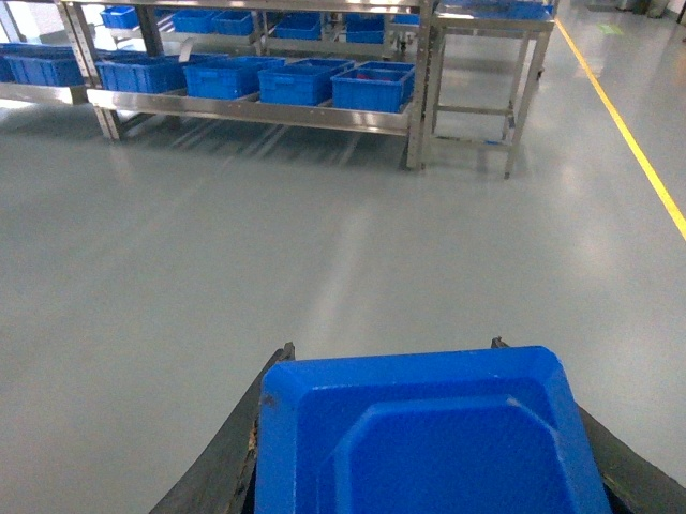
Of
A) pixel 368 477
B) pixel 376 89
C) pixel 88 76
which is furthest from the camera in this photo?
pixel 88 76

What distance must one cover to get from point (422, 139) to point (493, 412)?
96.01 inches

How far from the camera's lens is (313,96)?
224.5 centimetres

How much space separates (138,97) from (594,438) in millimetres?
2820

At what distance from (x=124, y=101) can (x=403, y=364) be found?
112.94 inches

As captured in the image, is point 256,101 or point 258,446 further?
point 256,101

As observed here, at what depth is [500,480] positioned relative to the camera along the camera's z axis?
6.0 cm

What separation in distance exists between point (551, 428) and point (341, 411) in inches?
1.20

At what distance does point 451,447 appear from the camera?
61mm

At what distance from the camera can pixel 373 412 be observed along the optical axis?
0.06 m

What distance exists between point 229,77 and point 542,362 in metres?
2.58

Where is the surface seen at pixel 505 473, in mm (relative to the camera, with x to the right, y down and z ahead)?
(21, 29, 60)

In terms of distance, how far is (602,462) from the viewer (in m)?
0.07

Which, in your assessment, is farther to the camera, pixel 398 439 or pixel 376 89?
pixel 376 89

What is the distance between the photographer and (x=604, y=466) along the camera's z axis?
0.07 m

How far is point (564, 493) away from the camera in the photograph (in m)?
0.06

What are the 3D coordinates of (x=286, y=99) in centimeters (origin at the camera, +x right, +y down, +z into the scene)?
(-35.0, -89.0, 228.3)

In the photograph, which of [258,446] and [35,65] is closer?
[258,446]

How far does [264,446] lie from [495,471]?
0.109ft

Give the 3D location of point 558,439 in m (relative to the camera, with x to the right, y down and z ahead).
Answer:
(0.030, 0.025, 0.062)

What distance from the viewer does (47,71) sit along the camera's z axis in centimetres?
245.3

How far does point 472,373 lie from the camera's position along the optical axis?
67 mm

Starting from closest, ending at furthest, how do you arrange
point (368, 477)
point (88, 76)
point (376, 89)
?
1. point (368, 477)
2. point (376, 89)
3. point (88, 76)
